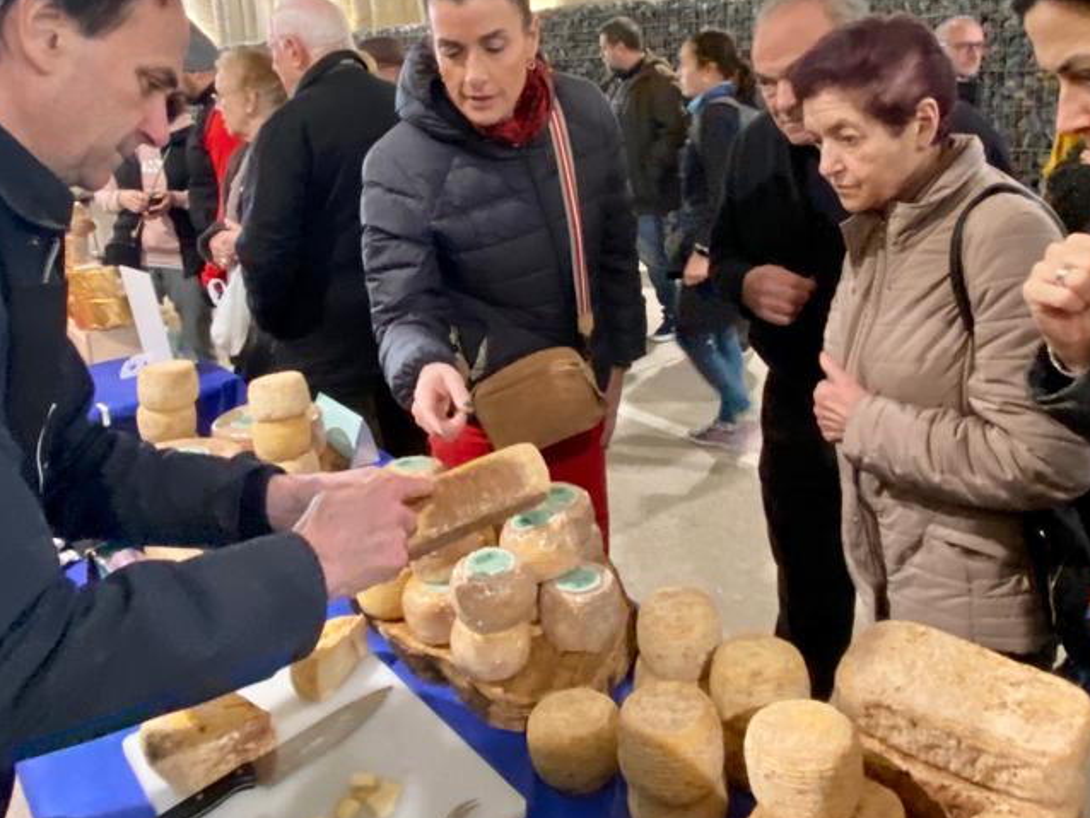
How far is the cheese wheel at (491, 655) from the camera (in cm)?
112.8
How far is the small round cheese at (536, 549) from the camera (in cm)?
120.4
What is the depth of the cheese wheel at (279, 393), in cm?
170.4
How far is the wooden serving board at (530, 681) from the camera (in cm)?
116.6
